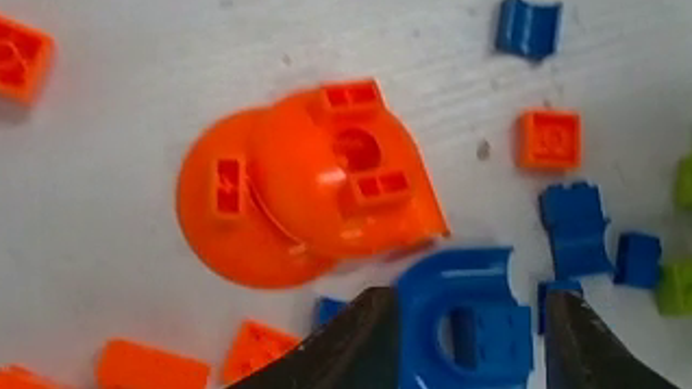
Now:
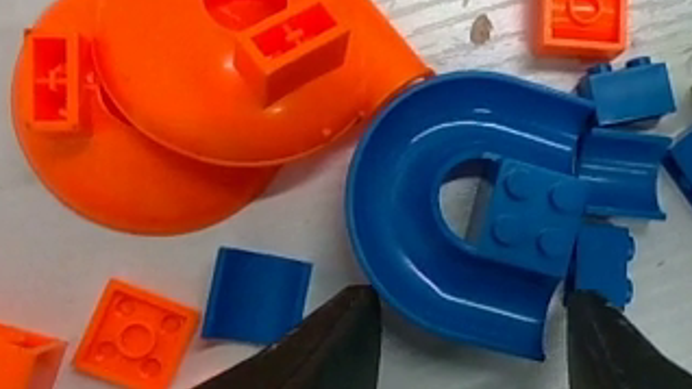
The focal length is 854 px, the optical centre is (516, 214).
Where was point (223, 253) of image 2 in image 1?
[317, 303]
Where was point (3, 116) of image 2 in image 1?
[167, 207]
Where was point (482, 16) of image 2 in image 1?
[484, 141]
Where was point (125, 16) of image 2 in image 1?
[273, 145]
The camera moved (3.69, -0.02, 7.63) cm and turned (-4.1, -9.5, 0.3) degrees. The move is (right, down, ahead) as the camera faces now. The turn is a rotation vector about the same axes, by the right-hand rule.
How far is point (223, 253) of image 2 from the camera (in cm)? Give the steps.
In image 1: (317, 303)
Lens distortion: small
Without the rotation = (317, 303) rotated by (4.1, 9.5, -0.3) degrees = (463, 241)
Disparity in x = 463 - 223 = 240 px
Pixels from centre = 463 - 516 = -53 px
Depth = (focal length × move right - pixels from centre × move ahead) / disparity = (854 × 3.69 - (-53) × 7.63) / 240 = (3151.26 - (-404.39)) / 240 = 3555.65 / 240 = 14.8 cm
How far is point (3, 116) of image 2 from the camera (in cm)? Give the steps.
In image 1: (167, 207)
Lens distortion: small
Without the rotation = (167, 207) rotated by (4.1, 9.5, -0.3) degrees = (322, 149)
Disparity in x = 322 - 3 = 319 px
Pixels from centre = 322 - 516 = -194 px
Depth = (focal length × move right - pixels from centre × move ahead) / disparity = (854 × 3.69 - (-194) × 7.63) / 319 = (3151.26 - (-1480.22)) / 319 = 4631.48 / 319 = 14.5 cm
